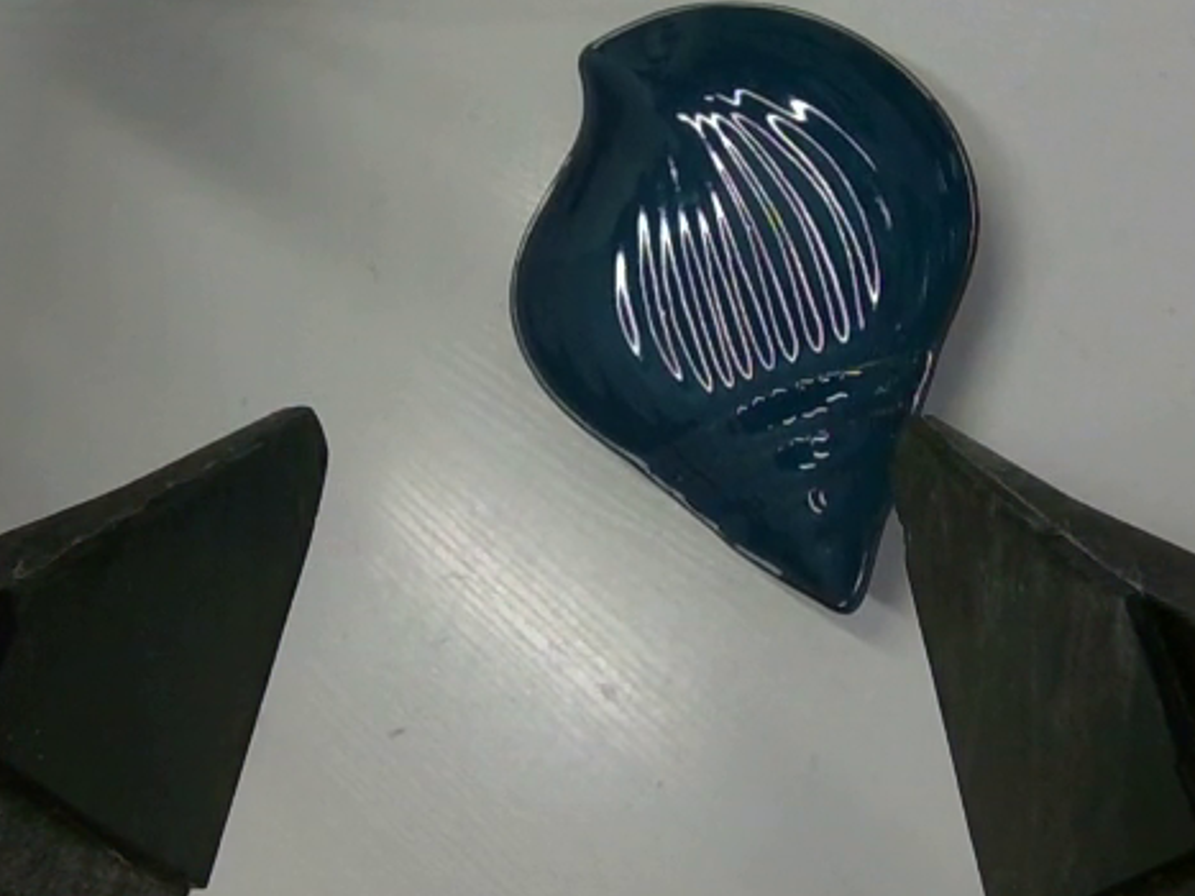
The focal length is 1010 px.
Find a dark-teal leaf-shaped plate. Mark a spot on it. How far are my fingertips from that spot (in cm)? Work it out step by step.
Where the fingertips would meet: at (604, 434), depth ≈ 14.9 cm
Dark-teal leaf-shaped plate: at (748, 290), depth ≈ 33.3 cm
Forward = object depth - fingertip depth = 33.3 - 14.9 = 18.4 cm
Right of the fingertips ≈ 4.1 cm
Down from the fingertips ≈ -2.5 cm
Distance = √(forward² + right² + down²) = √(18.4² + 4.1² + (-2.5)²) = 19.0 cm
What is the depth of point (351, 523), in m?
0.387
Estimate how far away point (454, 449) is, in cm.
38.1
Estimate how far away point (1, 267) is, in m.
0.478
